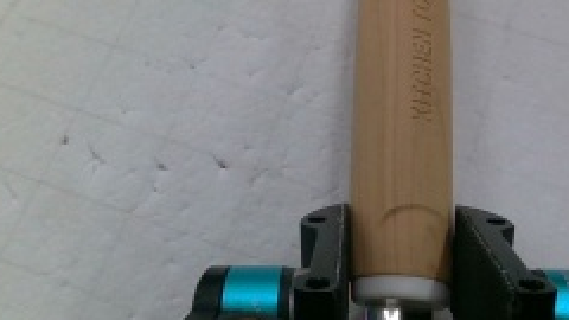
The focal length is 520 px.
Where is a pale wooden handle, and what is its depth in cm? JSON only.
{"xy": [399, 186], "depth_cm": 9.0}
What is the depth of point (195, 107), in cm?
12.8
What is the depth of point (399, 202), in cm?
8.9
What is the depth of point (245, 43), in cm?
13.3
